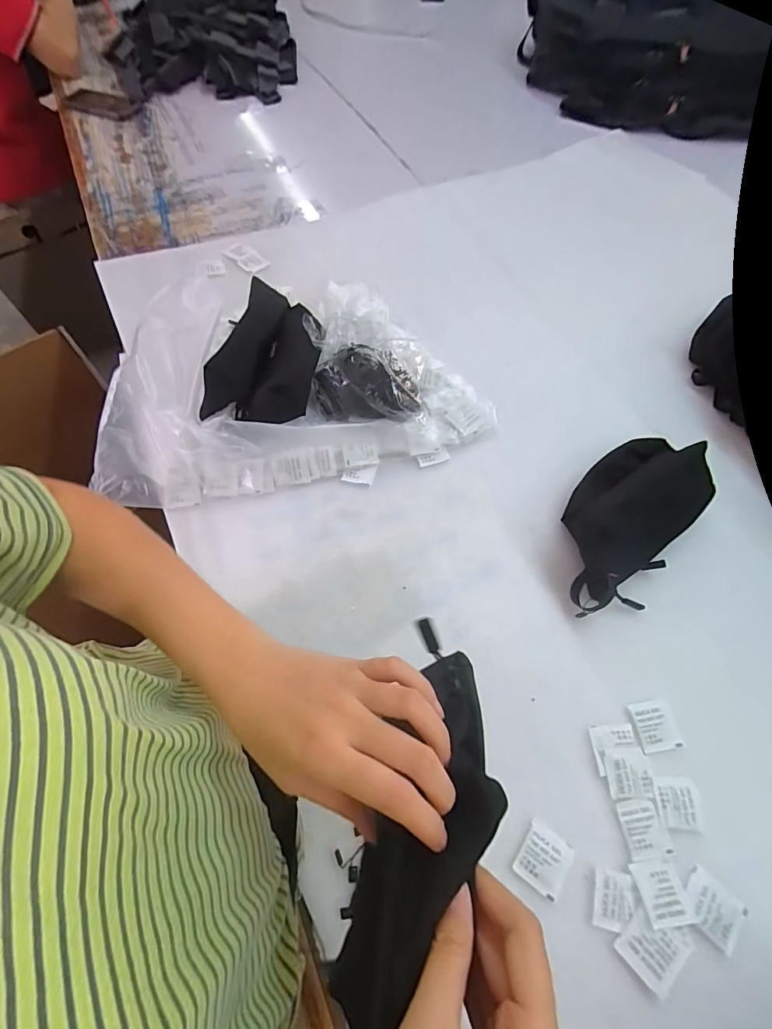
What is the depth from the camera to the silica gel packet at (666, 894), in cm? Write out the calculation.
Opposite edges: (649, 859), (676, 928)
True size across the view ~ 5.8 cm
Size in the image = sqrt((676 - 649)**2 + (928 - 859)**2) = 74 px
Focal length ~ 440 px
Depth = focal length * true size / size in the image = 440 * 5.8 / 74 = 34.5 cm
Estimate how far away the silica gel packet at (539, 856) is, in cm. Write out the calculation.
Opposite edges: (556, 833), (531, 887)
True size across the view ~ 4.8 cm
Size in the image = sqrt((556 - 531)**2 + (887 - 833)**2) = 60 px
Depth = focal length * true size / size in the image = 440 * 4.8 / 60 = 35.2 cm
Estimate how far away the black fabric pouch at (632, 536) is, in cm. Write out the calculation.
Opposite edges: (691, 445), (583, 617)
True size across the view ~ 21.3 cm
Size in the image = sqrt((691 - 583)**2 + (617 - 445)**2) = 203 px
Depth = focal length * true size / size in the image = 440 * 21.3 / 203 = 46.2 cm
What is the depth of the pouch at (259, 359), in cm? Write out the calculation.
Opposite edges: (257, 278), (258, 423)
True size across the view ~ 17.3 cm
Size in the image = sqrt((258 - 257)**2 + (423 - 278)**2) = 145 px
Depth = focal length * true size / size in the image = 440 * 17.3 / 145 = 52.5 cm
